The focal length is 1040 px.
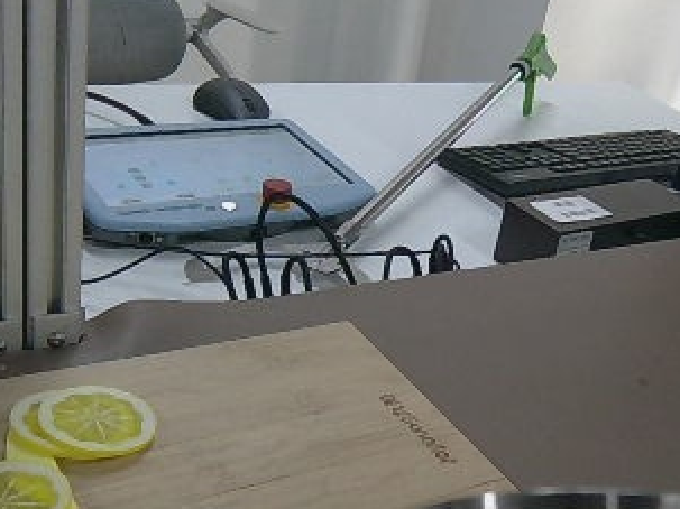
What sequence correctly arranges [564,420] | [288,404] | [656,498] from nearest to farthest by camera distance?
[656,498], [288,404], [564,420]

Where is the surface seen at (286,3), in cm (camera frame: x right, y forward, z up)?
(-13.7, 291.6, 67.2)

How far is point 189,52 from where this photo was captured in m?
2.401

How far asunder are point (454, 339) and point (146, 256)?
0.309m

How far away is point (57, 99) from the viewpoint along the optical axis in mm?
578

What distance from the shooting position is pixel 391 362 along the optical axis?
685mm

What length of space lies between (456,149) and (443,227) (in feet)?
0.663

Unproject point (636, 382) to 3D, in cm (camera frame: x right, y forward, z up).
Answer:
(20.5, 70.4, -8.8)

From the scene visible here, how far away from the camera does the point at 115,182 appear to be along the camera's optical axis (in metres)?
1.056

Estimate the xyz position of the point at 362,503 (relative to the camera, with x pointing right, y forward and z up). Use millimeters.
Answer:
(11, 529, -127)

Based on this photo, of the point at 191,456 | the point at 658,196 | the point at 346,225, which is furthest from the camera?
the point at 658,196

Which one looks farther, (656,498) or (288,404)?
(288,404)

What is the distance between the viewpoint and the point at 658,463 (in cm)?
62.2

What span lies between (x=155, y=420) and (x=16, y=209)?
5.34 inches

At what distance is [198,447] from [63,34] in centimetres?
22.0

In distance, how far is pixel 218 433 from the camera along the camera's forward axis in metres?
0.565

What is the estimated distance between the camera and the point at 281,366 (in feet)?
2.076

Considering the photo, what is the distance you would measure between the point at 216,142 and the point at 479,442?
0.653 meters

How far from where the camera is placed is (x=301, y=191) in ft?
3.591

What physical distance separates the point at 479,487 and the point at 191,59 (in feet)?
6.486

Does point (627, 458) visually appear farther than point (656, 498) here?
Yes

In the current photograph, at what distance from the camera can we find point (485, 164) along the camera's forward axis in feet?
4.201

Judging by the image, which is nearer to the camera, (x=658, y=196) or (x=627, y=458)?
(x=627, y=458)
